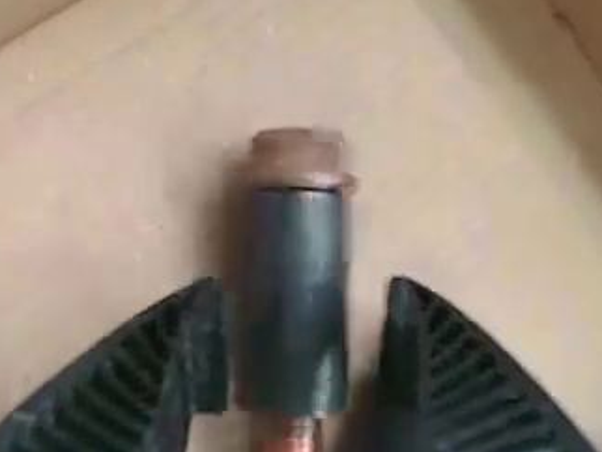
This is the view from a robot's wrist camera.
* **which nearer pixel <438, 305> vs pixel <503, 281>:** pixel <438, 305>
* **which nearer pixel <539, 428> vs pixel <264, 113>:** pixel <539, 428>
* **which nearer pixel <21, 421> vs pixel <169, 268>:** pixel <21, 421>
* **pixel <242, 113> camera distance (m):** 0.137
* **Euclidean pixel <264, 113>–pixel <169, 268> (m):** 0.030
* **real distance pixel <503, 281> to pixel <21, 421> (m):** 0.087
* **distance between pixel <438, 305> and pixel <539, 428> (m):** 0.028
